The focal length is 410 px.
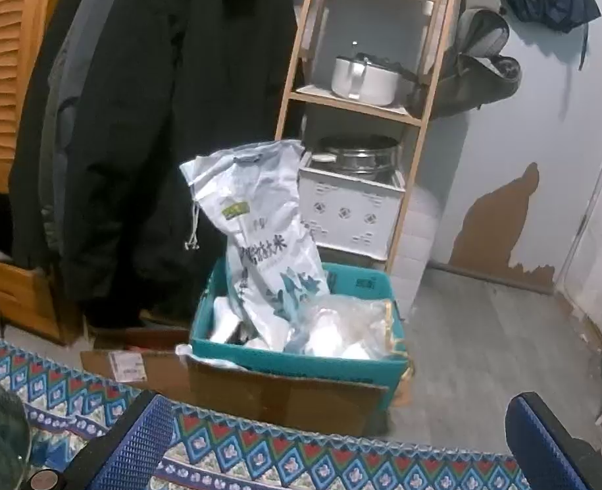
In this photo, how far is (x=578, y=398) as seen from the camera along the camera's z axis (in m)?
1.05

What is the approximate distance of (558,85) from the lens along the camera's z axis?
130.9cm

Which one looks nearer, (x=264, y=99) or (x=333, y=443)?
(x=333, y=443)

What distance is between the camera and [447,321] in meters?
1.38

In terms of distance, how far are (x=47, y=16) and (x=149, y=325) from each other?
2.484 feet

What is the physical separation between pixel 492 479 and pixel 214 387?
0.45 meters

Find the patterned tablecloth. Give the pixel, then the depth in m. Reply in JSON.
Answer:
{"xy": [391, 489], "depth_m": 0.383}

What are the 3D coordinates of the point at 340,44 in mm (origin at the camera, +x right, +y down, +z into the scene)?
(92, -529, 975)

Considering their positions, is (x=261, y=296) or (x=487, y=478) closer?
(x=487, y=478)

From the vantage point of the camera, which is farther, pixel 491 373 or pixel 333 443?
pixel 491 373

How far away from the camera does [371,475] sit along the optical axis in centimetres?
39.5

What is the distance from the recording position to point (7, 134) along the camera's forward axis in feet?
2.35

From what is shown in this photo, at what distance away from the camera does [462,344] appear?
1276 mm

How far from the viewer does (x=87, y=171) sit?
0.59m

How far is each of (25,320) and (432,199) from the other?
1.21 metres

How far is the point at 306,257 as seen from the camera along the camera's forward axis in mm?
762

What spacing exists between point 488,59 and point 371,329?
589mm

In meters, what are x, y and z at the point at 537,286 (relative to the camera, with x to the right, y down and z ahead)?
(1.115, 0.178, 1.686)
